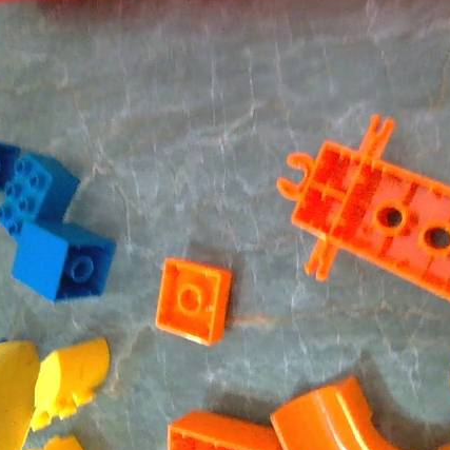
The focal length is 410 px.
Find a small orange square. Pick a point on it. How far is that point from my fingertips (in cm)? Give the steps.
Where the fingertips would meet: pixel (247, 362), depth ≈ 9.3 cm
Small orange square: pixel (195, 289), depth ≈ 18.4 cm
Ahead = object depth − fingertip depth = 18.4 − 9.3 = 9.1 cm
Right of the fingertips ≈ -2.3 cm
Down from the fingertips ≈ 0.1 cm
Straight-line distance = √(ahead² + right² + down²) = √(9.1² + (-2.3)² + 0.1²) = 9.4 cm
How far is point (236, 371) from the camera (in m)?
0.186
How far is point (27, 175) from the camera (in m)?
0.239
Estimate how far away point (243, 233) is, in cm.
18.9
